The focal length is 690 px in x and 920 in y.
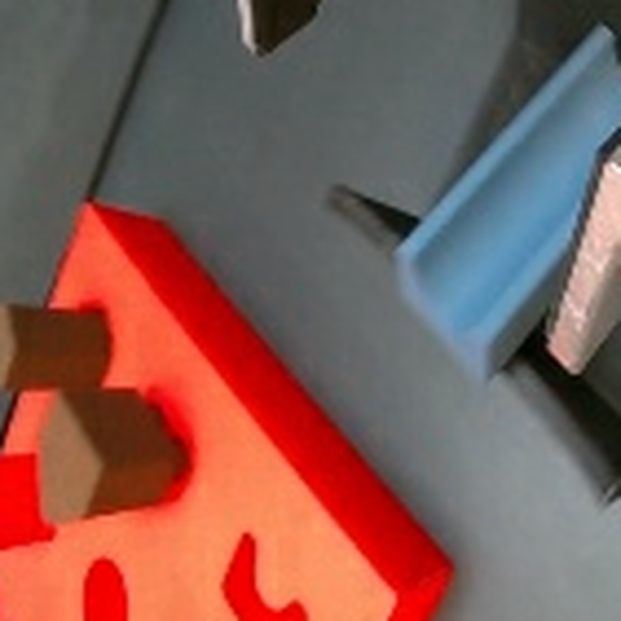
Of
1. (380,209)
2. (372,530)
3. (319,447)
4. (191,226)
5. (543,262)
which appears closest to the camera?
(543,262)

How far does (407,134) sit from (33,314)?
7.17 inches

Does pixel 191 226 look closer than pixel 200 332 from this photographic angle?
No

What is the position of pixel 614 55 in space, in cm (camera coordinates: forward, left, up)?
(23.7, -10.9, 6.9)

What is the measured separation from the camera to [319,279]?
1.108ft

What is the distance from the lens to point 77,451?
0.282 m

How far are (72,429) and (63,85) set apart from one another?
200mm

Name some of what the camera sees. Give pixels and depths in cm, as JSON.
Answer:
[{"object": "board", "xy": [240, 561], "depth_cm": 30.8}]

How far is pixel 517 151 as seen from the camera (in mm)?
224

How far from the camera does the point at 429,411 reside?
298 mm

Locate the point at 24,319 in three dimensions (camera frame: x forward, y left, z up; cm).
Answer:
(32.2, 12.8, -0.3)

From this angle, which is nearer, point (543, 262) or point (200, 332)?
point (543, 262)

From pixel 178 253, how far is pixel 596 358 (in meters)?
0.226

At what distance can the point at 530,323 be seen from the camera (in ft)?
0.693

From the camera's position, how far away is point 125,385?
0.344 m

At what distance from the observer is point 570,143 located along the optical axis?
0.756ft

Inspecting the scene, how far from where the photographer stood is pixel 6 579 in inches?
15.66

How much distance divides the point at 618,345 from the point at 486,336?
3.05 inches
